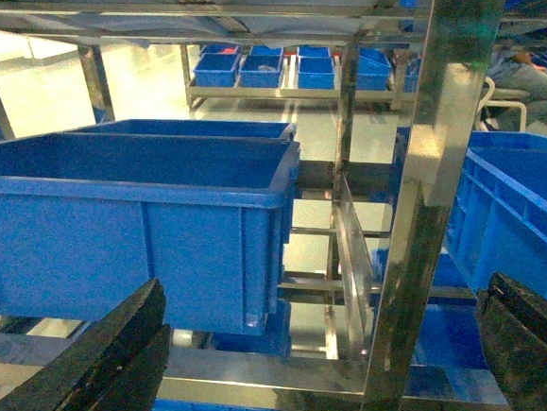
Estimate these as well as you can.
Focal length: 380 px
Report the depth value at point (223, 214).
I'd say 38.0 cm.

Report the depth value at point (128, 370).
I'd say 8.4 cm.

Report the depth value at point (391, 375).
I'd say 33.5 cm.

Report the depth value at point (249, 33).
I'd say 70.1 cm.

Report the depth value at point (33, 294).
I'd say 45.3 cm.

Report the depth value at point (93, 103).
I'd say 102.7 cm.

